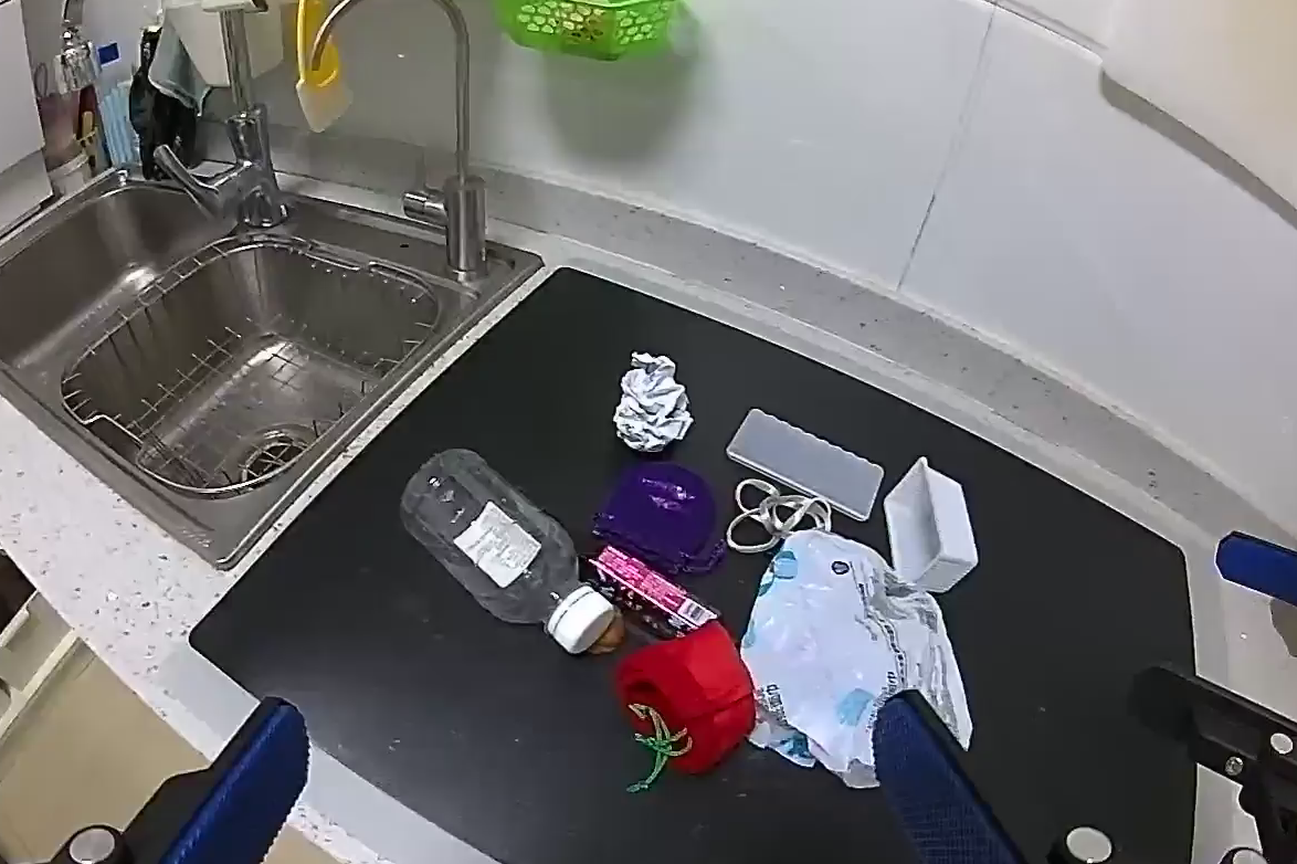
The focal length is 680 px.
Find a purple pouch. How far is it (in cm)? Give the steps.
Pixel: (662, 517)
Edges: (615, 487), (725, 546)
Span in pixels = √((725 - 615)² + (546 - 487)²) = 125 px
True span ≈ 7.8 cm
Distance from the camera = focal length · true span / span in pixels = 680 · 7.8 / 125 = 42.4 cm
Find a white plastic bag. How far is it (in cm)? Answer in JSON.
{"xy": [840, 632], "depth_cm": 31.4}
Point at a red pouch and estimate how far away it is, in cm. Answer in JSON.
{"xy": [686, 692], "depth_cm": 30.4}
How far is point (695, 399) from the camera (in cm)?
49.9
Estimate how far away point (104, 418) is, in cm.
46.0
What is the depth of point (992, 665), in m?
0.371
